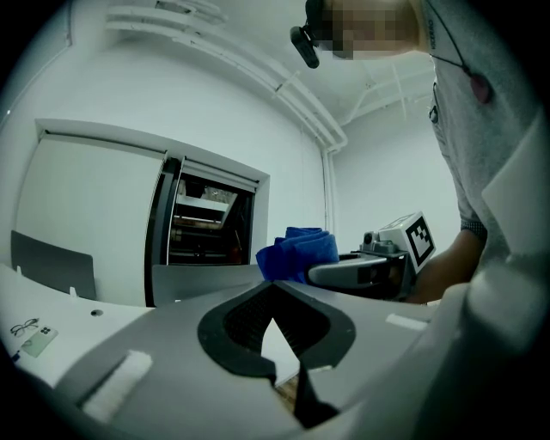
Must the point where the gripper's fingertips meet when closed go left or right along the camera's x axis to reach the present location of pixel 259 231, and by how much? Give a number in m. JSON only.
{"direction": "left", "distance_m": 0.144}

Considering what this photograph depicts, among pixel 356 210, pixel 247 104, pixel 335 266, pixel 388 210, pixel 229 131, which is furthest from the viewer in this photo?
pixel 356 210

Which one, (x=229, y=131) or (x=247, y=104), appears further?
(x=247, y=104)

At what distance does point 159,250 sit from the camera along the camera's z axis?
73.4 cm

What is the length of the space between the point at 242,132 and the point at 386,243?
49.80 inches

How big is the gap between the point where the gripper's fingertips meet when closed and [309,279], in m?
0.042

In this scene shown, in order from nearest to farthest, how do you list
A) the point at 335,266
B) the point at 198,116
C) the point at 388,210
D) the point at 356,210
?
the point at 335,266 → the point at 198,116 → the point at 388,210 → the point at 356,210

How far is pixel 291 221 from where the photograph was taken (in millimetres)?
1305

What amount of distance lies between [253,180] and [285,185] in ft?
1.094

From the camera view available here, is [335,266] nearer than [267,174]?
Yes

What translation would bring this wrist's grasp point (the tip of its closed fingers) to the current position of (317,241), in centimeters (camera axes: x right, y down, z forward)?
(4.2, -2.8, 3.4)

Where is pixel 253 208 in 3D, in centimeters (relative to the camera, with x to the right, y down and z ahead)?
(-20.2, -11.1, 129.3)

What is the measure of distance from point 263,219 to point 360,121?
7.911 feet

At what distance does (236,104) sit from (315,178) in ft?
4.398

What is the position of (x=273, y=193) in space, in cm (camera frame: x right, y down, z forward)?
(-0.3, -23.4, 117.4)

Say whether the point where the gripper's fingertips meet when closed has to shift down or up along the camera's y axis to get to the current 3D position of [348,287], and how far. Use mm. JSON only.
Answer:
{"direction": "down", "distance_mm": 21}

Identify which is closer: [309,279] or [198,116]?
[309,279]

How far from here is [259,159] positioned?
1.105m

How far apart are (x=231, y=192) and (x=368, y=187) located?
182.2 centimetres

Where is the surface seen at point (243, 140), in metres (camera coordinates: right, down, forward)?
(-0.264, -0.688, 1.018)

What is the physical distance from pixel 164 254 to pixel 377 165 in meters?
2.613

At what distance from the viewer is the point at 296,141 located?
1554 mm

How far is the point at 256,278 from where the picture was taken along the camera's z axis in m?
0.886

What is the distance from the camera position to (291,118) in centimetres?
157.6

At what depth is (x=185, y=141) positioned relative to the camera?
27.52 inches

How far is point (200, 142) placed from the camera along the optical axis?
772mm

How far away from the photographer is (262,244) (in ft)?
3.635
